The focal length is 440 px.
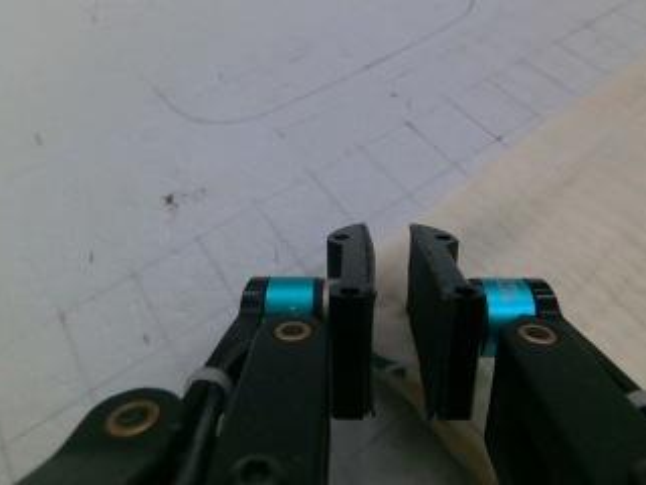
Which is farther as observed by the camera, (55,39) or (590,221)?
(55,39)

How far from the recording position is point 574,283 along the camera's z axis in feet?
0.383

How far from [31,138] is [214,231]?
0.080 m

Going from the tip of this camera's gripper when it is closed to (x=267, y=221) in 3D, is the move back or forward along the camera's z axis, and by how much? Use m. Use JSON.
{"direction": "forward", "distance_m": 0.020}

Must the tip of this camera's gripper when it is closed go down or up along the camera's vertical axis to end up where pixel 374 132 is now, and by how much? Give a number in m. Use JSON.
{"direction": "up", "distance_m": 0.045}

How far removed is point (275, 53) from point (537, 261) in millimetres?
127

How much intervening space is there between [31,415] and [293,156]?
99 millimetres

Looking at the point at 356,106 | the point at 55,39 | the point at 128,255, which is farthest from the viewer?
the point at 55,39

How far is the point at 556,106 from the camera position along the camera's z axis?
0.506ft

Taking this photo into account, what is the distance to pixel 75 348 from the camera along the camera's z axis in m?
0.114

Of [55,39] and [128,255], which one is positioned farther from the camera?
[55,39]

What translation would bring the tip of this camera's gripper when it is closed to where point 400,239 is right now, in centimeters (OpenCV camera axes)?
(0.5, -0.8, 0.1)

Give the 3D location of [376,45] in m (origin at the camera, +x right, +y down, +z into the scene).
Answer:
(0.022, -0.080, 0.177)

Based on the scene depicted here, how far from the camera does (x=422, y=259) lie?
8.7cm

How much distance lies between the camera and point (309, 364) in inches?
2.44

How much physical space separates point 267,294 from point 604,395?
0.055m

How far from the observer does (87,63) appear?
17.8 centimetres

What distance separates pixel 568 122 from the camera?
0.149 meters

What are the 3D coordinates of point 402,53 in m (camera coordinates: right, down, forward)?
(0.032, -0.076, 0.173)

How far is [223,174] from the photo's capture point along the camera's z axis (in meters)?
0.143

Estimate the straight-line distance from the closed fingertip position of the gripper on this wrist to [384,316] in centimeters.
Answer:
1.7

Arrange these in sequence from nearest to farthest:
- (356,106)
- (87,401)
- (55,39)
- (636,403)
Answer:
(636,403) < (87,401) < (356,106) < (55,39)

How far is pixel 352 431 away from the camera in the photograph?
0.100 metres

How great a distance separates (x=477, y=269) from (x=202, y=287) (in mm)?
73

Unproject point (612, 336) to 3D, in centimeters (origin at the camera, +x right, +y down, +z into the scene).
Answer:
(7.5, 2.4, 10.8)

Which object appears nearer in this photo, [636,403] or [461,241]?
[636,403]

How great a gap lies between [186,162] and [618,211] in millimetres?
137
